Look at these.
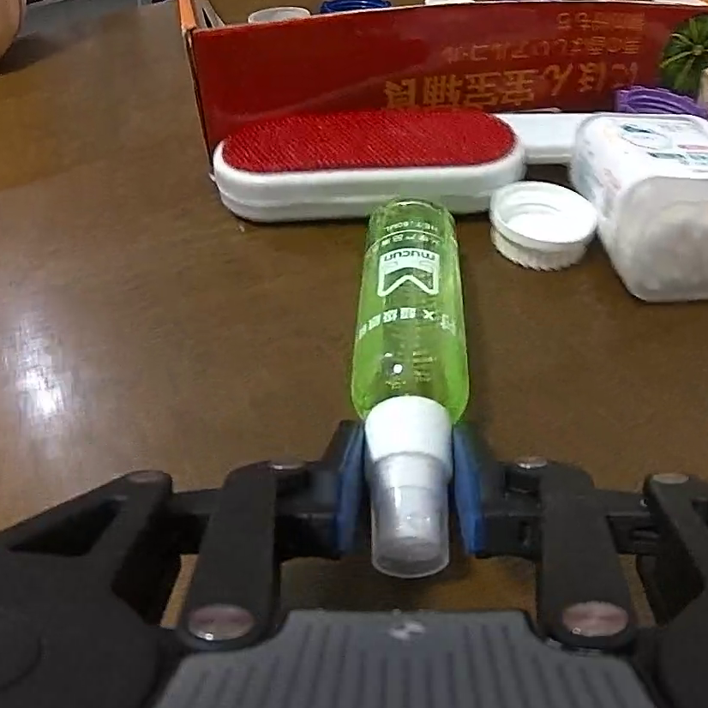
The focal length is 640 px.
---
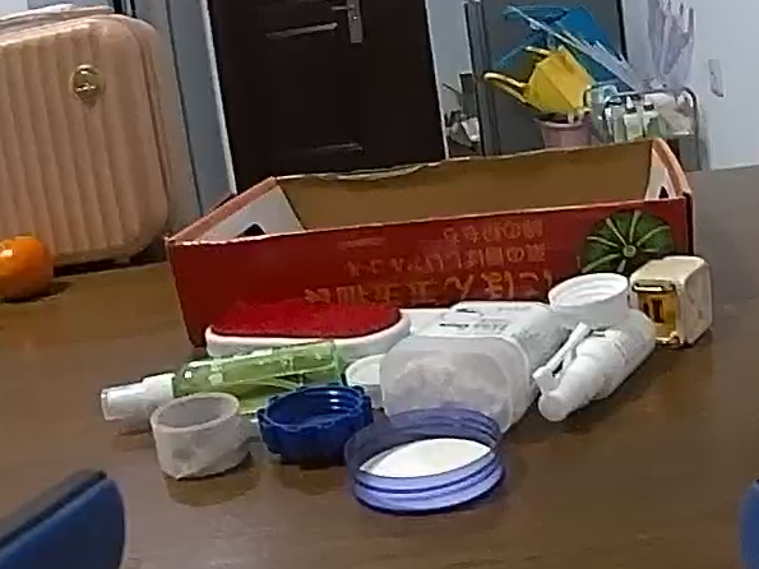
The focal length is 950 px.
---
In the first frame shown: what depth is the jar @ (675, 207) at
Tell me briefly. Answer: Approximately 210 mm.
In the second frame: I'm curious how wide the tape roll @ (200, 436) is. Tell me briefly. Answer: I'd estimate 47 mm.
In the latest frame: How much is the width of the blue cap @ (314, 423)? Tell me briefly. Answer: 54 mm wide.
